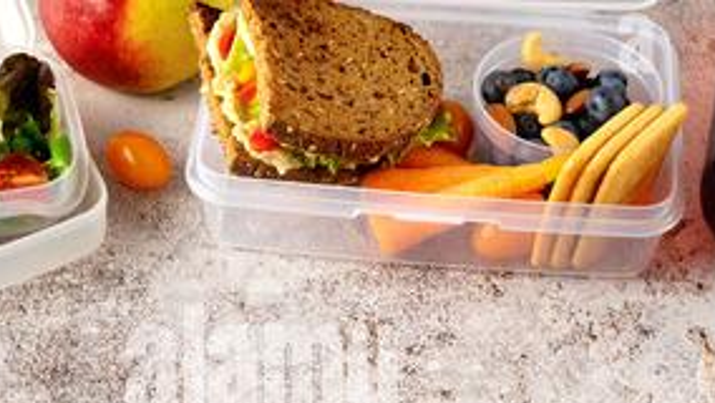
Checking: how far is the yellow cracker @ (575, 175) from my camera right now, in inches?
37.3 in

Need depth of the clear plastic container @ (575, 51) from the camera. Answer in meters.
1.031 m

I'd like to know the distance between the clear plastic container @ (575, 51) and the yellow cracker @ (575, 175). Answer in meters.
0.103 m

